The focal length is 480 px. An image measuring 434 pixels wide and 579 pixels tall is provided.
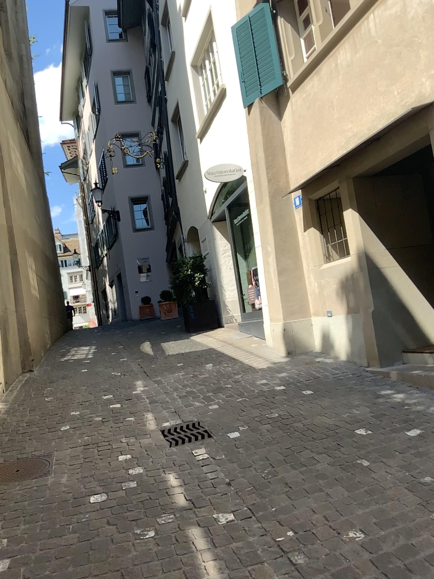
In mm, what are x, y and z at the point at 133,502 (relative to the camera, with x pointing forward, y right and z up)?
(2902, -509, -1289)

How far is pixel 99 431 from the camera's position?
4.26m

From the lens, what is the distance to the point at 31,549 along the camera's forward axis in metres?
2.49

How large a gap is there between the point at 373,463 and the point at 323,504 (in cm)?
56

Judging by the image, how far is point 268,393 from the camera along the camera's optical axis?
15.8 feet

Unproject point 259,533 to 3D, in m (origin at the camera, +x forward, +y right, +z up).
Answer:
(2.49, 0.22, -1.27)

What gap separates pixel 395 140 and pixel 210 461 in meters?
3.33

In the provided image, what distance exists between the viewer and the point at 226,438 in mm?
3824

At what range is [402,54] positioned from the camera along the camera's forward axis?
436 centimetres

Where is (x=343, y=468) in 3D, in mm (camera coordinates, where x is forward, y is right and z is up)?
(3061, 798, -1144)

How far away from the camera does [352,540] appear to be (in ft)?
7.63

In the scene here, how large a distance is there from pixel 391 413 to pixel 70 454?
2556 mm

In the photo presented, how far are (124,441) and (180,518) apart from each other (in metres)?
1.41

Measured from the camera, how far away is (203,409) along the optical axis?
15.2 ft

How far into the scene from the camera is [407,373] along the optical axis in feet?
15.9

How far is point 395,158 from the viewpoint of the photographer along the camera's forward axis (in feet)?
15.7
